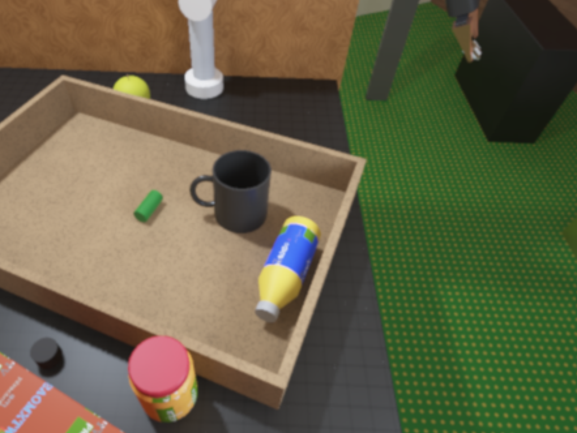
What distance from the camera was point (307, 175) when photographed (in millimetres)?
752

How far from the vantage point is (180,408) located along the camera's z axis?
453mm

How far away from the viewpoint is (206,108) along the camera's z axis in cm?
88.1

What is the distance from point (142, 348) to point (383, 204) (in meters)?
1.686

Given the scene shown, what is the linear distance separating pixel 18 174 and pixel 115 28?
15.07 inches

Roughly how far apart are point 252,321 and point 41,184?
0.448 metres

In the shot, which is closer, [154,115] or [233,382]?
[233,382]

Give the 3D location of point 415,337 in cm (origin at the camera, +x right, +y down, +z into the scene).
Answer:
(45.5, 43.8, 157.1)

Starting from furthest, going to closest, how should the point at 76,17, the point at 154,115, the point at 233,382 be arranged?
the point at 76,17 > the point at 154,115 > the point at 233,382

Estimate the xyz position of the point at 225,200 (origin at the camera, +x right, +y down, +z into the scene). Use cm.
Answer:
(-9.5, -2.4, 61.7)

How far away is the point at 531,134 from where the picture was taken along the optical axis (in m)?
2.351

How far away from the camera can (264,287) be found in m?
0.557

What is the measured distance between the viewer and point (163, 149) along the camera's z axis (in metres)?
0.781

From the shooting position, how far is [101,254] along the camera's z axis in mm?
612

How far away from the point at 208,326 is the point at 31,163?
465mm

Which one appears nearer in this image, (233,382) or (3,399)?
(3,399)

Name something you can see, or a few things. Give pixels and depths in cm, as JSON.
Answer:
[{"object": "bottle", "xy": [286, 266], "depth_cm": 56.5}, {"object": "cap", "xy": [46, 352], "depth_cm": 48.6}]

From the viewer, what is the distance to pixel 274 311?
53.9 centimetres
